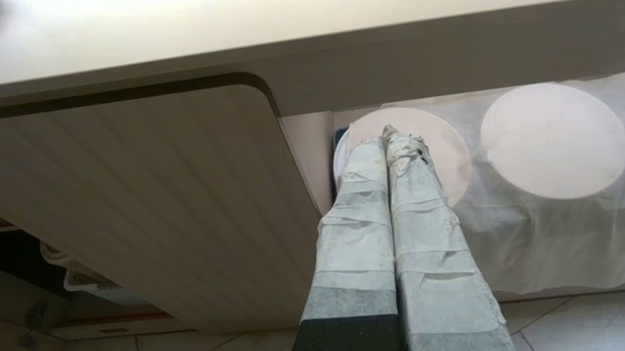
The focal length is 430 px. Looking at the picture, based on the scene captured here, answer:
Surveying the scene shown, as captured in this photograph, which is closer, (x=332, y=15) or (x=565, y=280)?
(x=332, y=15)

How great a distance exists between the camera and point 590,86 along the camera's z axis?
76.8 cm

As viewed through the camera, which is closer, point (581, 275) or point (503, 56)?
point (503, 56)

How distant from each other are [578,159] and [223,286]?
693mm

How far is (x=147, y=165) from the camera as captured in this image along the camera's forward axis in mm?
508

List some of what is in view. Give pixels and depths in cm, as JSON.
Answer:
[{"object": "cabinet", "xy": [123, 196], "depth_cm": 56.6}]

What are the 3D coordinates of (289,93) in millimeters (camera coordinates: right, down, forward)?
(-22, -81, 424)

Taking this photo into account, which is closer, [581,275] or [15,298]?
[581,275]

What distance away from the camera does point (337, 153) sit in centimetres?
79.6

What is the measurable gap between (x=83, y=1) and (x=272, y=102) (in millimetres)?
221

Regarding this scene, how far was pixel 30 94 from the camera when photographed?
0.421 metres

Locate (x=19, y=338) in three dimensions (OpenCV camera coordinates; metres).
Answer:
(-0.713, 0.398, 1.101)

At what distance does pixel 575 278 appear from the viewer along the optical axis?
834mm

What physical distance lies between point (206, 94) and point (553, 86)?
68.3cm

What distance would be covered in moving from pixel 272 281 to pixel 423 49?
0.589 metres

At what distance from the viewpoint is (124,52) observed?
1.273ft

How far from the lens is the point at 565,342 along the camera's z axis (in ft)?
3.181

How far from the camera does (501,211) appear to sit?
70.2 centimetres
